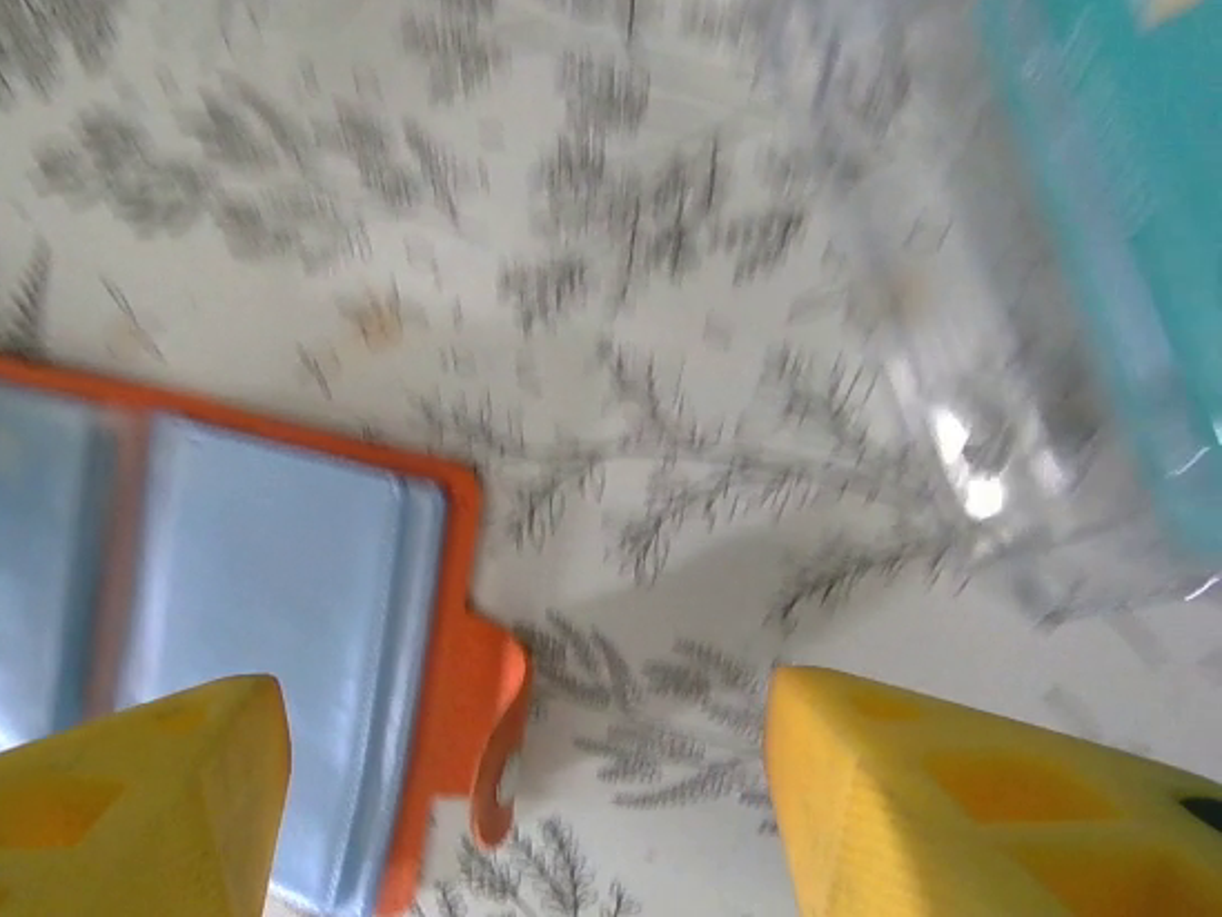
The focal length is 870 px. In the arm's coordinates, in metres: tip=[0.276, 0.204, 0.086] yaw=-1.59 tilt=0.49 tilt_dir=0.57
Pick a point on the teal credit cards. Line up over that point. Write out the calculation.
Teal credit cards: at (1122, 116)
Where the gripper would land: (636, 547)
Error right in the image ≈ 0.069 m
Error up in the image ≈ 0.066 m
Image right, in the arm's axes = (cos(yaw), sin(yaw)) = (cos(-1.59), sin(-1.59)) = (-0.019, -1.000)
Image up, in the arm's axes = (-sin(yaw), cos(yaw)) = (1.000, -0.019)
Move = error right · image right + error up · image up = 0.069 · (-0.019, -1.000) + 0.066 · (1.000, -0.019) = (0.065, -0.070) m
Goal = tip + move = (0.276, 0.204) + (0.065, -0.070) = (0.341, 0.134) m
Length of the move = √(0.065² + (-0.070)²) = 0.096 m
Lined up to begin with (within 0.02 m)? 0.096 ≥ 0.02, so no
